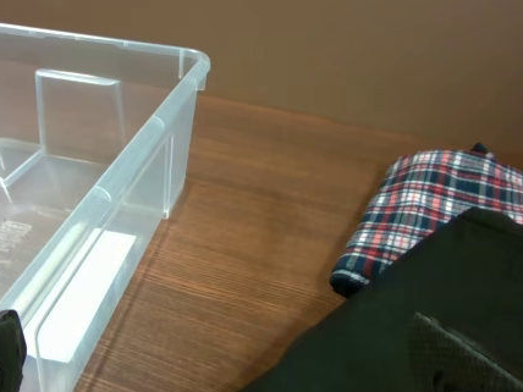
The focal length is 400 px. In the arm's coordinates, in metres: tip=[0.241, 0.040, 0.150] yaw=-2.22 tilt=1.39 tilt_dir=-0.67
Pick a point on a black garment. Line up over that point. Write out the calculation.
Black garment: pixel (490, 277)
Going straight down, the gripper lands: below the picture
Offset right in the picture ≈ 0.170 m
Offset up in the picture ≈ 0.107 m
Picture right, in the arm's axes = (cos(yaw), sin(yaw)) = (cos(-2.22), sin(-2.22)) = (-0.605, -0.797)
Picture up, in the arm's axes = (-sin(yaw), cos(yaw)) = (0.797, -0.605)
Move = offset right × picture right + offset up × picture up = 0.170 × (-0.605, -0.797) + 0.107 × (0.797, -0.605) = (-0.018, -0.200) m
Goal = tip + move = (0.241, 0.040) + (-0.018, -0.200) = (0.223, -0.160) m
Distance to move = √((-0.018)² + (-0.200)²) = 0.201 m
Already lined up (within 0.02 m)? 0.201 ≥ 0.02, so no
